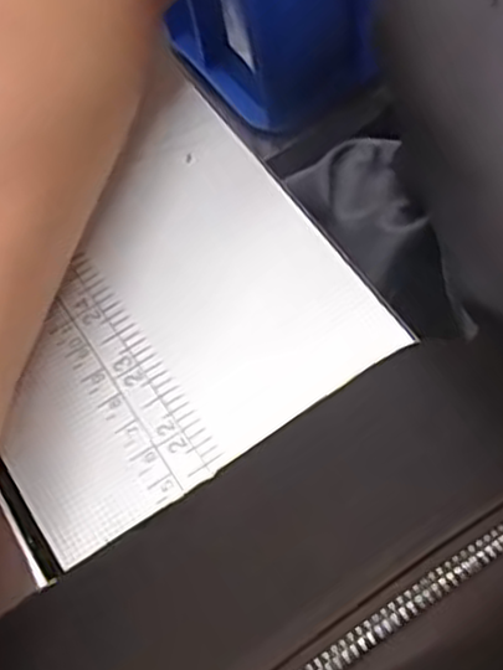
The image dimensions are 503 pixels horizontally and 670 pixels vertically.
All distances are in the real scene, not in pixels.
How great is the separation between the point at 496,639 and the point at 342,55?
47.2 cm

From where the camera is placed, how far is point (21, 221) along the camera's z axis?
0.238 meters

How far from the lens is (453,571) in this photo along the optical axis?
0.736 feet

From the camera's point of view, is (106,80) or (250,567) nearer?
(250,567)

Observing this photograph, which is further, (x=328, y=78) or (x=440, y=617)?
(x=328, y=78)

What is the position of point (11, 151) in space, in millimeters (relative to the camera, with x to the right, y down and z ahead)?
(-65, -50, 242)

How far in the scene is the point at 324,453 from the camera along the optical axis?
0.243 meters

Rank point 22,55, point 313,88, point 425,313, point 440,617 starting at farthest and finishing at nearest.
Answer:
point 313,88
point 425,313
point 22,55
point 440,617

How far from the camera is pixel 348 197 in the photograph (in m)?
0.495

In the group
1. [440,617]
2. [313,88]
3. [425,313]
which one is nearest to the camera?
[440,617]

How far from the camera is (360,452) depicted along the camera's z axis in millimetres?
242

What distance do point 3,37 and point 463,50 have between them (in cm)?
12.8

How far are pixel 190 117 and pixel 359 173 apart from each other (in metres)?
0.227

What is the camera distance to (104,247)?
0.934 ft

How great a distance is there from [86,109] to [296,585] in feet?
0.470

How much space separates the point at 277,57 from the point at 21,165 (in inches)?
14.35

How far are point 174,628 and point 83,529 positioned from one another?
0.038 m

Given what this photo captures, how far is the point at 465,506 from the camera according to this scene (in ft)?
0.764

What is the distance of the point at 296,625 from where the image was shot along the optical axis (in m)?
0.224

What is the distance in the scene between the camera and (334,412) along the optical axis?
0.818 ft

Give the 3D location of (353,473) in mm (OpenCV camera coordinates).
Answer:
(27, 37, 239)

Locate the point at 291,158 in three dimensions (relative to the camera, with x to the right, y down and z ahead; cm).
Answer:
(2.8, -12.5, 63.1)
